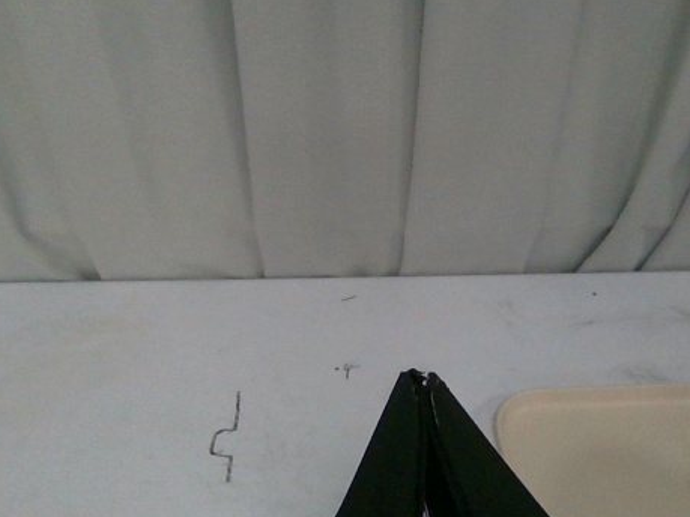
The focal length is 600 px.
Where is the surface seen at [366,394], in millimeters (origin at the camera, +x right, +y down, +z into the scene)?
(15, 96, 426)

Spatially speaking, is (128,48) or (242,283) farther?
(242,283)

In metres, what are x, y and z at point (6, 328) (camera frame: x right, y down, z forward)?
(-0.274, 0.057, 0.489)

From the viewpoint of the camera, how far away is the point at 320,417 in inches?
16.14

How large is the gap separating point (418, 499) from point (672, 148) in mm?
455

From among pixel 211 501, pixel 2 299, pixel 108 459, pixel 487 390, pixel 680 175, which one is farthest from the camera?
pixel 2 299

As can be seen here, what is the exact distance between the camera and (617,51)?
398 millimetres

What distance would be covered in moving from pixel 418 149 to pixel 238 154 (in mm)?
130

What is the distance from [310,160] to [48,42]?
18.2cm

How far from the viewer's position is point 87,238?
482mm

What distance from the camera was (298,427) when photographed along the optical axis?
15.82 inches

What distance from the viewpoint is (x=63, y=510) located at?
0.354m

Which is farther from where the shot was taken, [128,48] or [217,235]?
[217,235]

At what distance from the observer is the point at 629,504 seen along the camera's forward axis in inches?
13.80

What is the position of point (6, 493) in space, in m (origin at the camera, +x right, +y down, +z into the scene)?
(-0.203, 0.141, 0.364)

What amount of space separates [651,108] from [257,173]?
0.290 metres

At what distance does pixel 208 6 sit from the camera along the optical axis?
14.33 inches

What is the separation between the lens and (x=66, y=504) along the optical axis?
358mm

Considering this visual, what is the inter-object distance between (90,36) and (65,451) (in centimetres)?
26.3

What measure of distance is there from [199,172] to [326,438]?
0.209 m

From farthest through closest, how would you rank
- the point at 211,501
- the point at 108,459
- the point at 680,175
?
the point at 680,175 → the point at 108,459 → the point at 211,501

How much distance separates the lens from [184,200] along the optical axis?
46.0 centimetres

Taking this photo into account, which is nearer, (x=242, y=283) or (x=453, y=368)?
(x=453, y=368)
